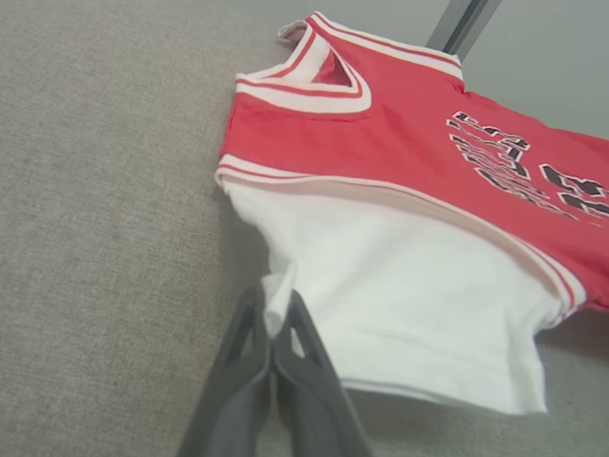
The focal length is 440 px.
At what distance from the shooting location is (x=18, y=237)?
5.98 inches

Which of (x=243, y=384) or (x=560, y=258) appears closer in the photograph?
(x=243, y=384)

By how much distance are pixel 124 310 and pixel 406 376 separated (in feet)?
0.314

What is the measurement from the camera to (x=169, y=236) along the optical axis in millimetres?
176

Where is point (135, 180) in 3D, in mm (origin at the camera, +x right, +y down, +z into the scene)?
(-73, -21, 188)

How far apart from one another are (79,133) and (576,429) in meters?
0.255

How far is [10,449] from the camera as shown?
0.116 m

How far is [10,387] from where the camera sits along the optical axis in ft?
0.408

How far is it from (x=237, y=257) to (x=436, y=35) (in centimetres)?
68.1

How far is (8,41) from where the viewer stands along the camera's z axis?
225 mm

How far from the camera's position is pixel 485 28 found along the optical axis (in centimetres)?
72.7

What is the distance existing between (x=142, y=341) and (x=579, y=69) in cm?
85.6

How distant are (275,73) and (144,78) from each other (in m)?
0.086

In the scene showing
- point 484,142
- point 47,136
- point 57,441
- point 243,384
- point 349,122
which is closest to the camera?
point 243,384

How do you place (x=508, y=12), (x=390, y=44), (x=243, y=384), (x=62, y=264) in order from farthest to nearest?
(x=508, y=12), (x=390, y=44), (x=62, y=264), (x=243, y=384)

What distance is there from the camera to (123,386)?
13.7 centimetres

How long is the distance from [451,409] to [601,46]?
31.07 inches

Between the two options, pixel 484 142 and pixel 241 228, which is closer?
pixel 241 228

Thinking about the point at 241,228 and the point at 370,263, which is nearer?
the point at 370,263

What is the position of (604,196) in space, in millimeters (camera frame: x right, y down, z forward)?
(211, -22, 320)

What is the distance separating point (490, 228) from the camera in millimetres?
176

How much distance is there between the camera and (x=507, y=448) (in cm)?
17.5

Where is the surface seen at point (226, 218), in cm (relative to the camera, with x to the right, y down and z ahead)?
(-3.4, -0.4, 19.2)
